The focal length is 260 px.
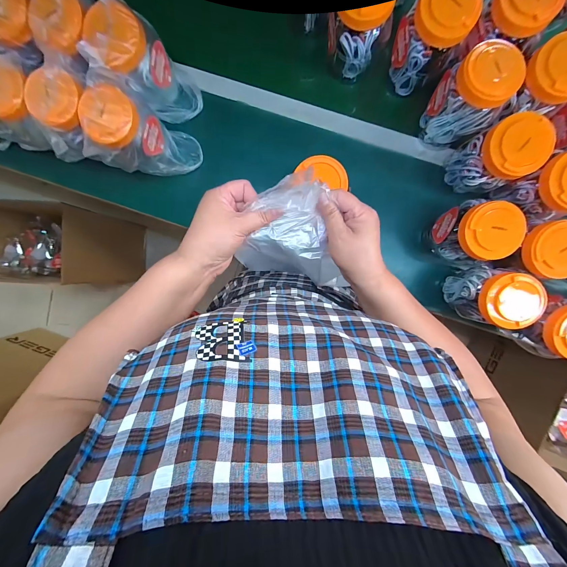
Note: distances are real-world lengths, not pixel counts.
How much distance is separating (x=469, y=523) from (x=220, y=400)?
148mm

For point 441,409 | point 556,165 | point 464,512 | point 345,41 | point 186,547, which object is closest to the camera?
point 186,547

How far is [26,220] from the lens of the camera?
1187 mm

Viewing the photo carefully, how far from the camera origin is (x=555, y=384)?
3.166ft

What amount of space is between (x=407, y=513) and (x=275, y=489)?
0.222 ft

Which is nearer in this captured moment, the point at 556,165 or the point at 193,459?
the point at 193,459

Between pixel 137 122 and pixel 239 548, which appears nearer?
pixel 239 548

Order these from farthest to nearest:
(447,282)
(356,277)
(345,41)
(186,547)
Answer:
(447,282), (345,41), (356,277), (186,547)

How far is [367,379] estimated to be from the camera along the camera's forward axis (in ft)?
0.608

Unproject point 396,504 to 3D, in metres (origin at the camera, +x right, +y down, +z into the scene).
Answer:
(0.058, 0.113, 0.131)

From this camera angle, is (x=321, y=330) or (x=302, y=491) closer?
(x=302, y=491)

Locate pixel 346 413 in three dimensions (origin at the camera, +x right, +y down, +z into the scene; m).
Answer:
(0.041, 0.084, 0.165)

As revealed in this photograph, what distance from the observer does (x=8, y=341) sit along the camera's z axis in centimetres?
141.7

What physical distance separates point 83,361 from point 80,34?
0.551 meters

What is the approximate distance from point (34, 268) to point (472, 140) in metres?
1.606

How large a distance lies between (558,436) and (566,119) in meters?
1.238

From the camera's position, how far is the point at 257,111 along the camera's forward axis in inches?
22.78

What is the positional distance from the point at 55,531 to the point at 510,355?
157.5 cm

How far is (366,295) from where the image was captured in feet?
1.055

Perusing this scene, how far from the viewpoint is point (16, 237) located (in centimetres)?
116.9

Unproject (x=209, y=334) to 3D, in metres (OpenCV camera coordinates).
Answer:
(-0.059, 0.041, 0.206)

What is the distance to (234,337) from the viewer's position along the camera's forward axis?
0.660 ft

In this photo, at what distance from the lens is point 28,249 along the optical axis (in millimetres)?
1216
